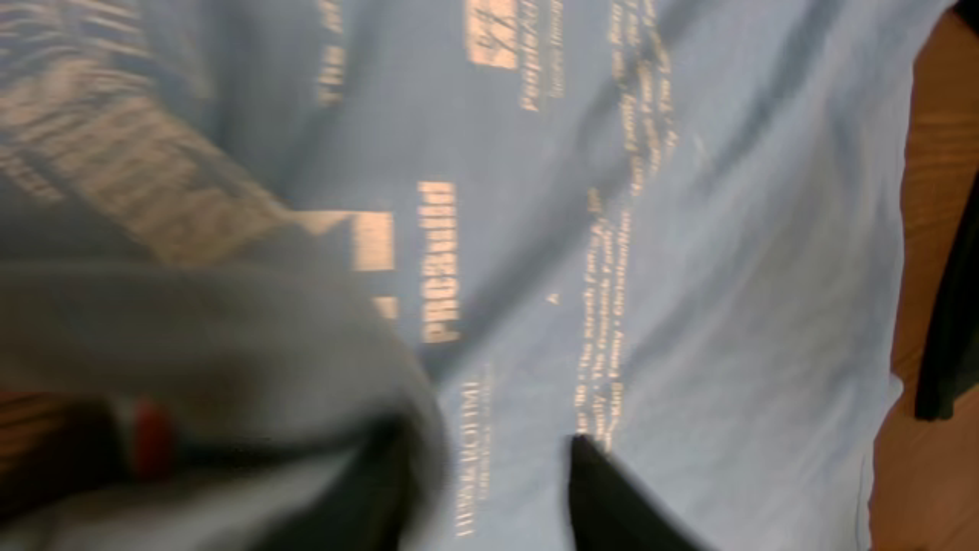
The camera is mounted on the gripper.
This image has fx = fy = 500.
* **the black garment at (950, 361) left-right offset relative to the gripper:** Right 34.8 cm.
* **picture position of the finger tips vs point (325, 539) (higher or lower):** Higher.
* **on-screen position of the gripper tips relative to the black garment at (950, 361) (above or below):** Below.
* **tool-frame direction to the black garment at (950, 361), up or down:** Down.
